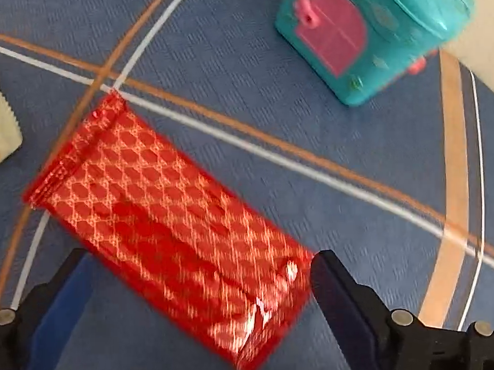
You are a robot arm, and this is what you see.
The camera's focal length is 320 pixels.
> Quick one: depth of the red foil packet at pixel [205, 259]?
A) 43.4 cm
B) 22.5 cm
C) 11.7 cm
C) 11.7 cm
> Across, is the red foil packet at pixel [205, 259] bigger than 10 cm?
A) Yes
B) No
B) No
